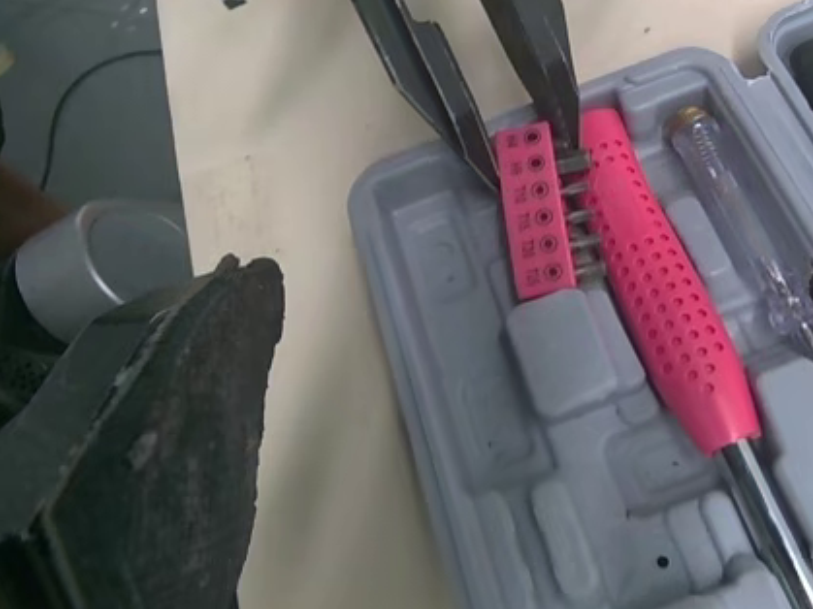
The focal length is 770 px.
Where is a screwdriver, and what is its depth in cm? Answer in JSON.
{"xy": [678, 332], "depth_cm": 18.7}
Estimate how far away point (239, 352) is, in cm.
8.4
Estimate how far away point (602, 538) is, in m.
0.17
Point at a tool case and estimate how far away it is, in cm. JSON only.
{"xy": [596, 551], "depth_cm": 17.4}
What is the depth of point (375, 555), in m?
0.19
